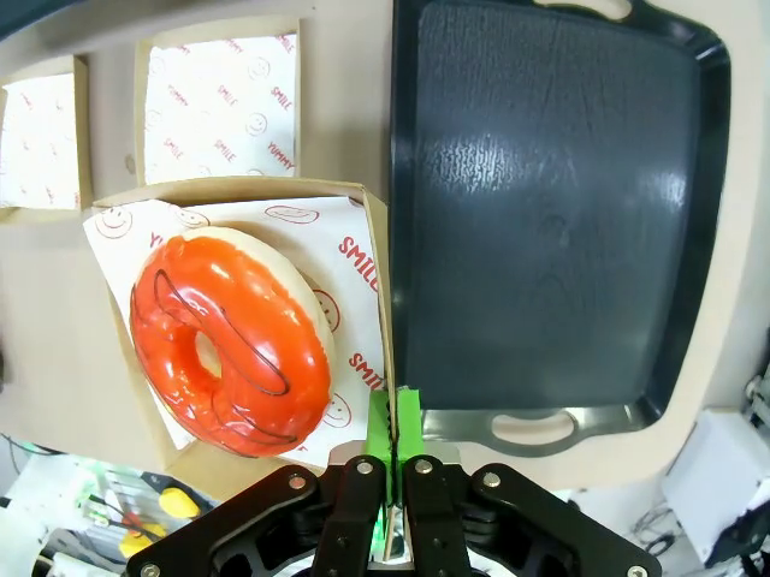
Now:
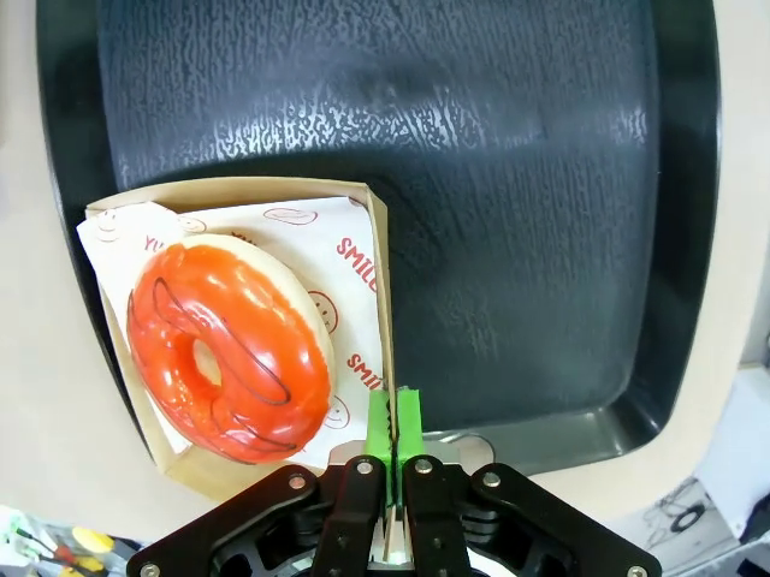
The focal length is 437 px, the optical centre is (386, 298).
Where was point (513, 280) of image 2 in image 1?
[600, 328]
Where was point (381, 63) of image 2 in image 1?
[567, 219]
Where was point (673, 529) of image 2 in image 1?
hidden
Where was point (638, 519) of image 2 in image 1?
hidden
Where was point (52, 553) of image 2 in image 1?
[121, 518]
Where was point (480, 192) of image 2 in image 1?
[595, 285]
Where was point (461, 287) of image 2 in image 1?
[576, 329]
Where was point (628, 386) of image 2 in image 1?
[646, 388]
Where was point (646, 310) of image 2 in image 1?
[658, 349]
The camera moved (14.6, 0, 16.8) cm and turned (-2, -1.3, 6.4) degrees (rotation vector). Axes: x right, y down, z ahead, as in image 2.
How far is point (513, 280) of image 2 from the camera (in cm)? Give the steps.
Match in image 1: (600, 328)
Lens distortion: too large to triangulate
Estimated depth ≈ 19.2 cm
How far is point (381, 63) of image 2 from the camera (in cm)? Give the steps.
Match in image 1: (567, 219)
Lens distortion: too large to triangulate
Estimated depth ≈ 15.3 cm
